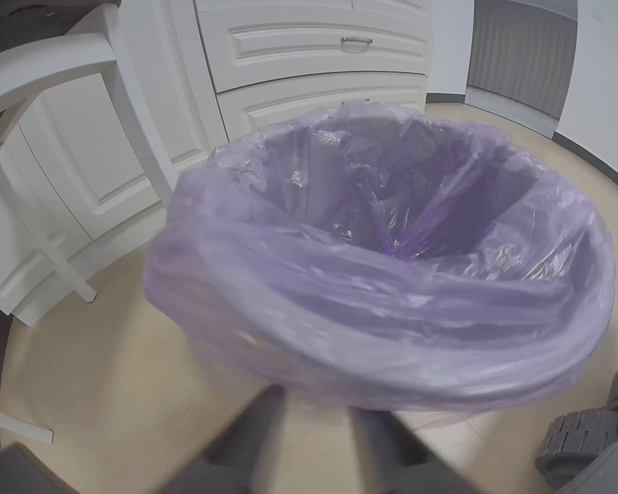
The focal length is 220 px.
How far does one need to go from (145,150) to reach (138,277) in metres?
0.342

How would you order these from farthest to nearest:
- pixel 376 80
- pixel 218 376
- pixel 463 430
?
pixel 376 80
pixel 218 376
pixel 463 430

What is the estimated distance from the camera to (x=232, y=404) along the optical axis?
22.5 cm

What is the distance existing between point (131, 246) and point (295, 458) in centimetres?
59.5

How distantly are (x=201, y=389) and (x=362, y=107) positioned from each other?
0.373m

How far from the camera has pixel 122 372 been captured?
0.258 meters

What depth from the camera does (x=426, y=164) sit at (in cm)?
18.0

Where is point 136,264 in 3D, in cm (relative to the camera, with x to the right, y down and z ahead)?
(-41.8, 3.1, 44.9)

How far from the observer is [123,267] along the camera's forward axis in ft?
1.467

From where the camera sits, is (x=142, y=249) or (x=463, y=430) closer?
(x=463, y=430)

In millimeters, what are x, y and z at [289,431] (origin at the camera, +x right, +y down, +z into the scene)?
(-24, 211, 199)

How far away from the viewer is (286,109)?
0.524 metres

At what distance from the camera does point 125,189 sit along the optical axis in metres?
0.405

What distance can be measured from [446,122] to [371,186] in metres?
0.090

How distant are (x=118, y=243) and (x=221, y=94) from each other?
0.434 m

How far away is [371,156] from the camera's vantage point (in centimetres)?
18.9

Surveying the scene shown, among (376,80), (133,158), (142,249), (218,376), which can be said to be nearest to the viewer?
(218,376)

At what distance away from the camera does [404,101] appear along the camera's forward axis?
2.323 ft

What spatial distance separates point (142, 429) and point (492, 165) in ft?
1.636

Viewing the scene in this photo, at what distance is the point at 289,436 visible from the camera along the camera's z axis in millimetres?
194

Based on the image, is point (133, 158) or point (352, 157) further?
point (133, 158)

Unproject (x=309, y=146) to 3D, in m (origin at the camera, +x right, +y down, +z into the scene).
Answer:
(0.000, -0.081, 0.171)

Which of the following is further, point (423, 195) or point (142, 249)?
point (142, 249)
